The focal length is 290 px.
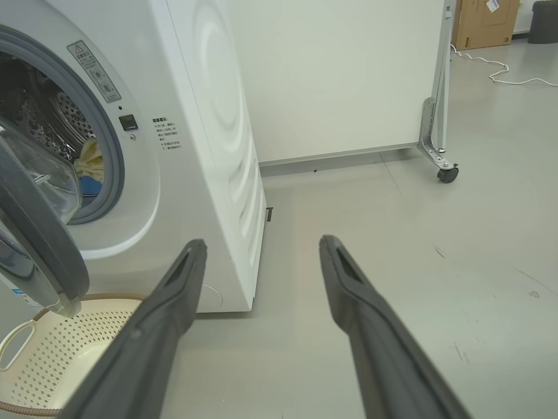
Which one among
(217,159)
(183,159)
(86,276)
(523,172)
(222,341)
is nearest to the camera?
(86,276)

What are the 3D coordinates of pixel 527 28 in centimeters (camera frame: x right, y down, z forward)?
(217.4, -158.1, 251.6)

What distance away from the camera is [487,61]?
83.39 inches

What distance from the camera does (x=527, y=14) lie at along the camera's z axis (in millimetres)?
2455

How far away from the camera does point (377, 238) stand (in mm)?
810

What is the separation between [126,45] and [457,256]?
31.13 inches

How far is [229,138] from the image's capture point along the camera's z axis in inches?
22.42

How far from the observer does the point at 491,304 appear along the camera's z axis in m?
0.602

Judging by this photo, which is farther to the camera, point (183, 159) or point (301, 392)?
point (301, 392)

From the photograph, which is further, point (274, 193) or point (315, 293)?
point (274, 193)

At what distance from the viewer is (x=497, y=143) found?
3.711ft

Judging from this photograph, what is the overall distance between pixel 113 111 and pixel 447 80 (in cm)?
105.7

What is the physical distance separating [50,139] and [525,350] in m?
1.085

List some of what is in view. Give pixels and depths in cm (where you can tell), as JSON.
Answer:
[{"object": "cardboard box", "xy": [486, 14]}, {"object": "white cable", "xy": [532, 81]}, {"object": "bin", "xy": [547, 20], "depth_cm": 239.8}, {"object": "caster", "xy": [446, 173], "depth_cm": 96.1}, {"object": "white wheeled partition", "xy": [439, 87], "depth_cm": 98.6}]

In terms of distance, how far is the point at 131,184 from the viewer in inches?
18.45

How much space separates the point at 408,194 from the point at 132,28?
88.3 cm

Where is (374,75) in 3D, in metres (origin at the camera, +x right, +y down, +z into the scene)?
(0.307, -0.435, 0.953)

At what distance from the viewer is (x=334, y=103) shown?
1000 mm
